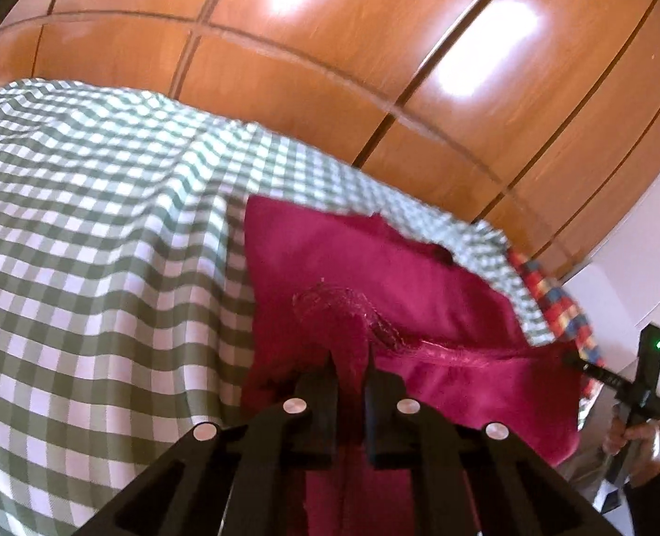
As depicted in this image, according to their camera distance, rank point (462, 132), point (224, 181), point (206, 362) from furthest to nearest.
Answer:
point (462, 132) → point (224, 181) → point (206, 362)

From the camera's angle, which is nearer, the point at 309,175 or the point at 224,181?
the point at 224,181

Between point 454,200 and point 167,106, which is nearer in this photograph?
point 167,106

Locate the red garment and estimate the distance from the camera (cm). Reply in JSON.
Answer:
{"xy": [394, 276], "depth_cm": 27.2}

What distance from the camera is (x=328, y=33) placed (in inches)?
13.84

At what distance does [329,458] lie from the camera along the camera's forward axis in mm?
61

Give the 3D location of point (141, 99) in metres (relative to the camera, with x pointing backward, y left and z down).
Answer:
(-0.301, 0.283, -0.250)

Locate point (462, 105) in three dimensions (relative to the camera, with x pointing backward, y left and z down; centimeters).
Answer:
(-46.2, -25.9, -32.8)

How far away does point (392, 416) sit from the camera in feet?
0.238

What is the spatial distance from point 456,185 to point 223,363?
634 millimetres

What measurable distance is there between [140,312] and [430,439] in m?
0.168

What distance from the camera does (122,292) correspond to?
0.142 metres

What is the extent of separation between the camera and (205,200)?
248 mm

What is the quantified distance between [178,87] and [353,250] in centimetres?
42.6

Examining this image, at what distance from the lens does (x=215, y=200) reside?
0.826 feet

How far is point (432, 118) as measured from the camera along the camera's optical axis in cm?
48.5

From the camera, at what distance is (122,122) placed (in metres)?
0.263

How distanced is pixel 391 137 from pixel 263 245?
1.352 feet
